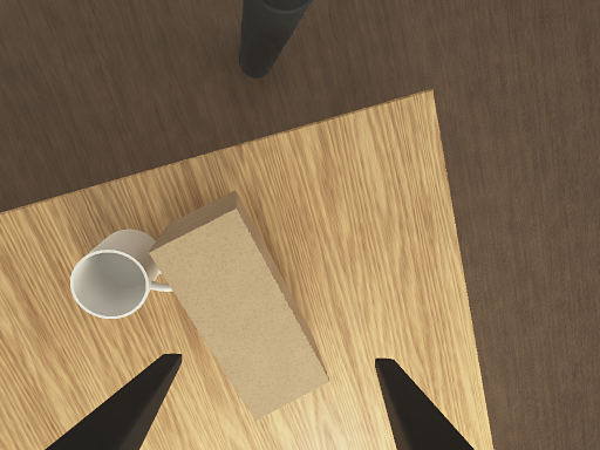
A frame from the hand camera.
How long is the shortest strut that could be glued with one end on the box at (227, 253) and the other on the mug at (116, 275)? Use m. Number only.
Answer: 0.005
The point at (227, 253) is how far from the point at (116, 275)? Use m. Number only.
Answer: 0.208
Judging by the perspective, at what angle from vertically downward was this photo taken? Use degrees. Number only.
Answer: 16
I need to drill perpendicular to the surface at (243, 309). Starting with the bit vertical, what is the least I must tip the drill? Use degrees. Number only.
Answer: 0
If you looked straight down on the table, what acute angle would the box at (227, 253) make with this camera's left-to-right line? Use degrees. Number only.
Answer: 64
